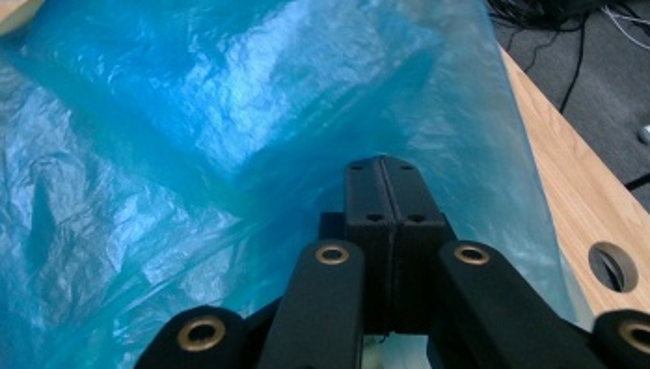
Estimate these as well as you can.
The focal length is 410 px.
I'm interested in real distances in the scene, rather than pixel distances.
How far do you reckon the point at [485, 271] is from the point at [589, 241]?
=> Approximately 39.7cm.
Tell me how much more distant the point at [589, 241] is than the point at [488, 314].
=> Approximately 32.9cm.
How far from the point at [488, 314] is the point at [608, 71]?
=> Approximately 177.8cm.
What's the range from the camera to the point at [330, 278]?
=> Approximately 6.7cm.
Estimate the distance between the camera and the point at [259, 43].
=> Approximately 15.6cm.
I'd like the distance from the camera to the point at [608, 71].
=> Approximately 144.4cm.
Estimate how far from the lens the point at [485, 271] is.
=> Approximately 6.6cm.
